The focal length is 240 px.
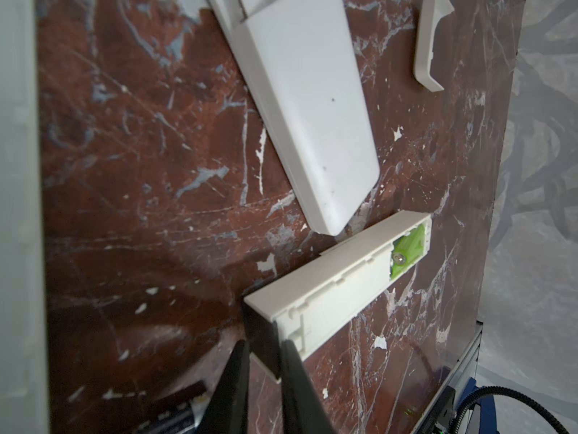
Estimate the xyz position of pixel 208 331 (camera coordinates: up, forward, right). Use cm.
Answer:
(-4.3, 9.6, -3.3)

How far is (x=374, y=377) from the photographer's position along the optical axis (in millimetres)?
215

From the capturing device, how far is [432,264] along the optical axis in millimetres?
284

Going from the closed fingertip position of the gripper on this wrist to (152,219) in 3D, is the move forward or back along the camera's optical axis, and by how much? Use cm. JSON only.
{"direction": "back", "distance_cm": 1.8}

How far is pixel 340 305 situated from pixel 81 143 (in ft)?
0.376

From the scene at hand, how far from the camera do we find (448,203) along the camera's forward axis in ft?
0.963

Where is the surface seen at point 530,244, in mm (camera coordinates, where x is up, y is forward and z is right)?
(-47, 495, 439)

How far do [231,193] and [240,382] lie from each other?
6.0cm

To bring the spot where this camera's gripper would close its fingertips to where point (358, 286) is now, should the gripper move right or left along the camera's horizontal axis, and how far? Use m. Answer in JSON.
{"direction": "right", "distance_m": 0.045}

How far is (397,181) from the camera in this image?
0.649 feet

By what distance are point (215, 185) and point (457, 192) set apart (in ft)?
1.047

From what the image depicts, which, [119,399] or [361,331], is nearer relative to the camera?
[119,399]

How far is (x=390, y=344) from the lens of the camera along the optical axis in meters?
0.229

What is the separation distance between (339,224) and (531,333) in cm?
61.0

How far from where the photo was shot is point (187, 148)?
0.266 ft

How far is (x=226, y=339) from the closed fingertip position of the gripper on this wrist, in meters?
0.019

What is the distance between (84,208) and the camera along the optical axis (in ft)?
0.207

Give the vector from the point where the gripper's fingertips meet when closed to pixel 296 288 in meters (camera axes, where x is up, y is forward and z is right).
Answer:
(0.021, 0.014, 0.013)

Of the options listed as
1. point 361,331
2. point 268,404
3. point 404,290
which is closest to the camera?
point 268,404

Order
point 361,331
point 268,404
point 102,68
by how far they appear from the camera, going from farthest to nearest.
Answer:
point 361,331
point 268,404
point 102,68

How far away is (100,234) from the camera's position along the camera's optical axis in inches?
2.61

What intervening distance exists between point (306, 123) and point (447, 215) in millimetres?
266

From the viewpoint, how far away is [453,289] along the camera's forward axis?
359mm

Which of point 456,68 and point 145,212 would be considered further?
point 456,68

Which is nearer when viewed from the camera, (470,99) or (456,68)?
(456,68)

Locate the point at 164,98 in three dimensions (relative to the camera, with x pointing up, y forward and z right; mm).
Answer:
(35, 74, -40)

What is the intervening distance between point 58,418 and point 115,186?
0.066 meters
